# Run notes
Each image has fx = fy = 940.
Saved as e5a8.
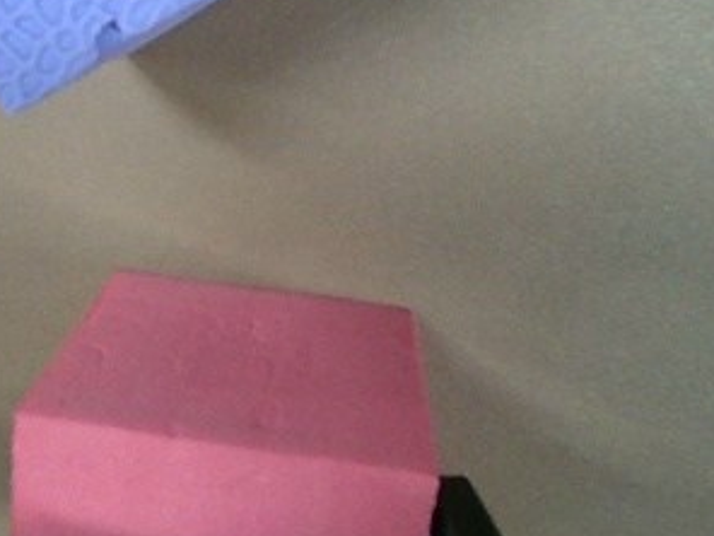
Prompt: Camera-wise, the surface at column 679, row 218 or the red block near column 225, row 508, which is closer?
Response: the red block near column 225, row 508

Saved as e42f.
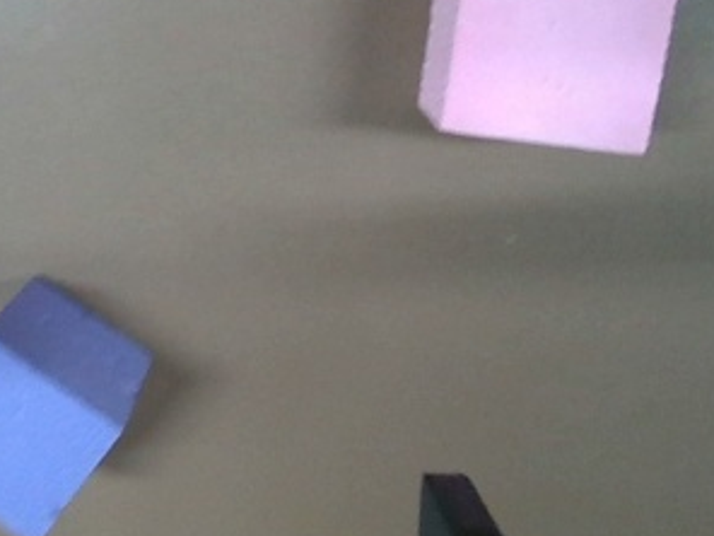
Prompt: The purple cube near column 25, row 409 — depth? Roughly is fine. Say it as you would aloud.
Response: thirty-one centimetres

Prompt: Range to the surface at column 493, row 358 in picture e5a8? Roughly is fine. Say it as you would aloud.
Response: nineteen centimetres

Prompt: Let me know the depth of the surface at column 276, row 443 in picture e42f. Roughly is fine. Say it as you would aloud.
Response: thirty-nine centimetres

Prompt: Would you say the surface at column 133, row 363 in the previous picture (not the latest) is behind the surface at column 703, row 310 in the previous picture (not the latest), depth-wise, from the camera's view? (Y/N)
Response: N

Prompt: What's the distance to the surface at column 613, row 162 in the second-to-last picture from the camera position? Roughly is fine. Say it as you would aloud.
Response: eighteen centimetres

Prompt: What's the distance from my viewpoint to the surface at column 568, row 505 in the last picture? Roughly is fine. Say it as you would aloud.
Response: forty-one centimetres

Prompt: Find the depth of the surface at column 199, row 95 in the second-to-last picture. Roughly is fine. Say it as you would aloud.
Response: seventeen centimetres

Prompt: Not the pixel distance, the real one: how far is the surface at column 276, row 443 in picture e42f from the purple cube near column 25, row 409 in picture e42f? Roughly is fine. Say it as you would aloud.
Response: eleven centimetres

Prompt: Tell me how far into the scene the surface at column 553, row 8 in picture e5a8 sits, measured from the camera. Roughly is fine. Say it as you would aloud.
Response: seventeen centimetres

